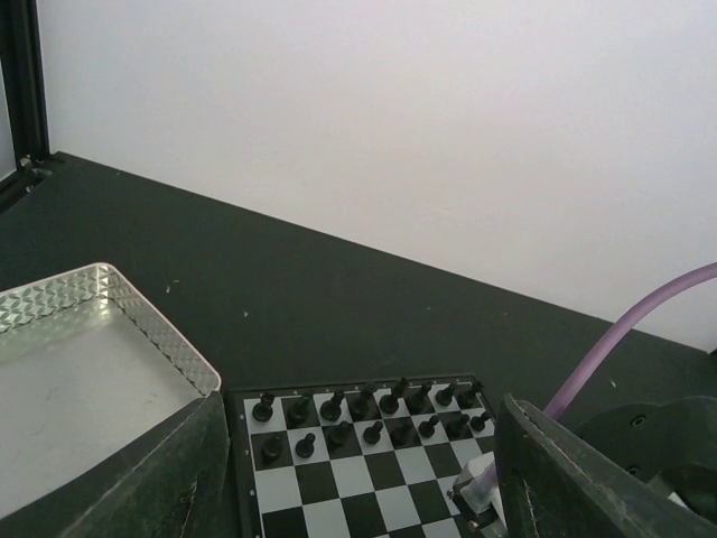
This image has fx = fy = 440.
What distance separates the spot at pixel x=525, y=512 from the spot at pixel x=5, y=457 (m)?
approx. 0.364 meters
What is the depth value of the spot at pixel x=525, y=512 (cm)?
approx. 8.0 centimeters
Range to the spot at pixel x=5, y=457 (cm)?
approx. 30.1 centimeters
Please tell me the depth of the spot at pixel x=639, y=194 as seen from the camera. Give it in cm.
approx. 62.2 centimeters
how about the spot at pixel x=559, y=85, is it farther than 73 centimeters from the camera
no
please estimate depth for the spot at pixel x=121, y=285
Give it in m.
approx. 0.397 meters
